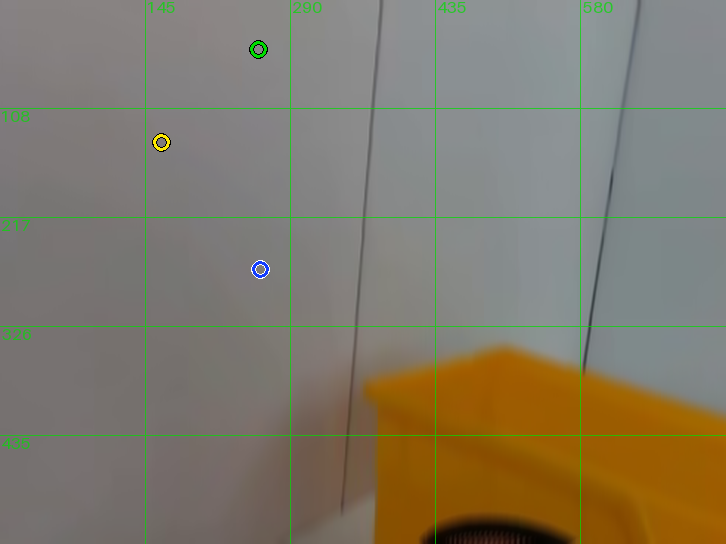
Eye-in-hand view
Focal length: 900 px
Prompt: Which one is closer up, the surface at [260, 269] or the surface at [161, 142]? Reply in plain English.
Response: The surface at [161, 142] is the nearer one.

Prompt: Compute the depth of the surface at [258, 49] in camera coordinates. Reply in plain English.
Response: Estimated at 0.482 m.

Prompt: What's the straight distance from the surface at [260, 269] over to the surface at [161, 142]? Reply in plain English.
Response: Around 0.105 m, point to point.

